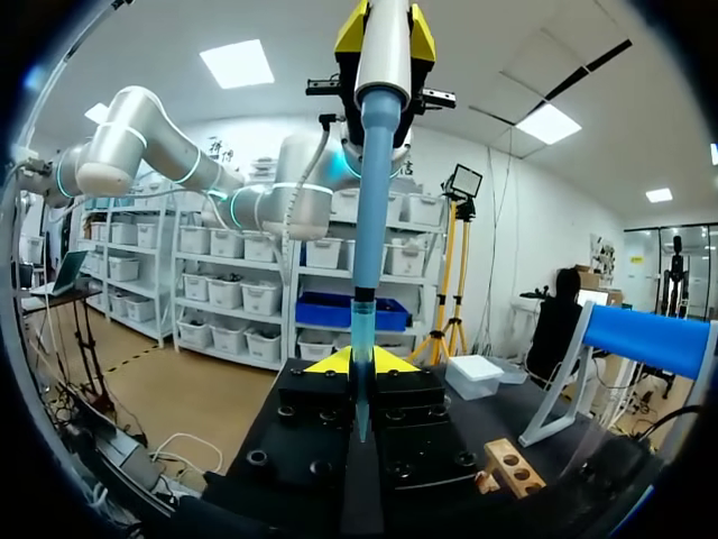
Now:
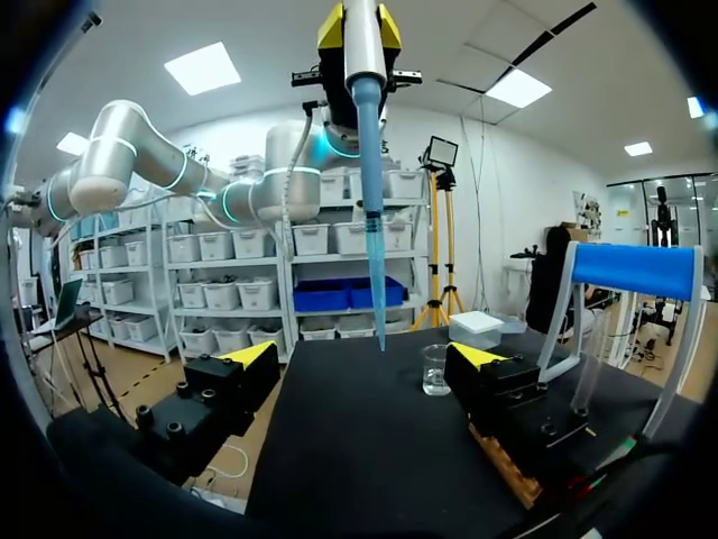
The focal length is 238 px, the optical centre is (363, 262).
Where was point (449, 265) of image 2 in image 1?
[457, 297]
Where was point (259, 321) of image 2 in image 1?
[258, 325]
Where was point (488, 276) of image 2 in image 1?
[495, 313]
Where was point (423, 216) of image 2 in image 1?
[438, 244]
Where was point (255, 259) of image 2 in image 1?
[263, 263]
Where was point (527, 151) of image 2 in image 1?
[550, 189]
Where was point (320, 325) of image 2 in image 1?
[319, 338]
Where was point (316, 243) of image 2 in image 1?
[327, 256]
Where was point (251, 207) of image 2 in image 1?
[256, 217]
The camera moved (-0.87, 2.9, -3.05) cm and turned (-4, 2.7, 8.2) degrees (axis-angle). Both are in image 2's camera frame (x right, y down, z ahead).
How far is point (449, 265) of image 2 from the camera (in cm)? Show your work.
Same point in image 1: (457, 297)
Lens distortion: small
Without the rotation = (457, 297) rotated by (4, -2.7, -8.2) degrees = (447, 267)
Disparity in x = 447 - 449 = -2 px, too small to triangulate
Estimated depth: about 199.7 cm
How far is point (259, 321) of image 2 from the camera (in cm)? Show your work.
Same point in image 1: (258, 325)
Lens distortion: too large to triangulate
Estimated depth: about 199.4 cm
